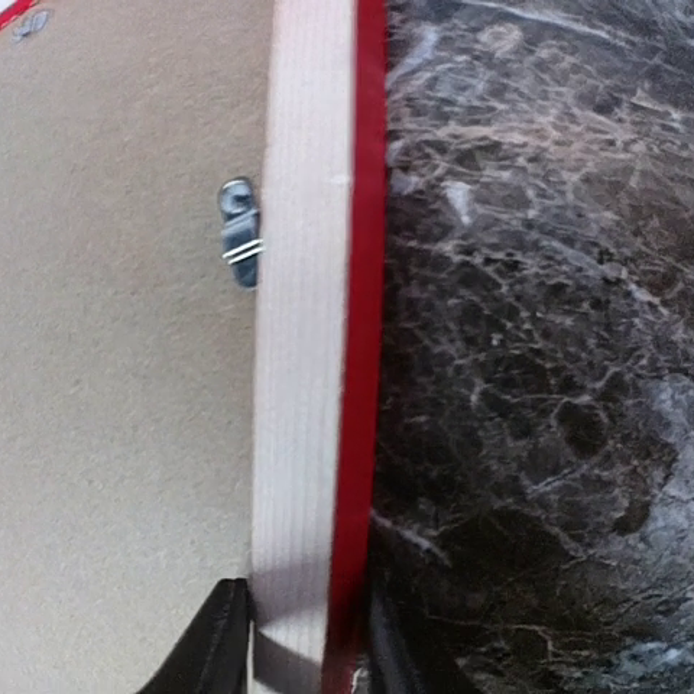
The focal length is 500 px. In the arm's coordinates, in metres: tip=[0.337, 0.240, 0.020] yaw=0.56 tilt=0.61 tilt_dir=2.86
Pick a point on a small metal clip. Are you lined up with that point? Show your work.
Small metal clip: at (242, 242)
Where the gripper would land if lowered vertically: (309, 598)
Offset right in the picture ≈ -0.015 m
Offset up in the picture ≈ 0.073 m
Picture right, in the arm's axes = (cos(yaw), sin(yaw)) = (cos(0.56), sin(0.56)) = (0.847, 0.531)
Picture up, in the arm's axes = (-sin(yaw), cos(yaw)) = (-0.531, 0.847)
Move = offset right × picture right + offset up × picture up = -0.015 × (0.847, 0.531) + 0.073 × (-0.531, 0.847) = (-0.051, 0.054) m
Target = tip + move = (0.337, 0.240) + (-0.051, 0.054) = (0.286, 0.294) m
Distance to move = √((-0.051)² + 0.054²) = 0.074 m
Lined up (within 0.02 m)? 0.074 ≥ 0.02, so no
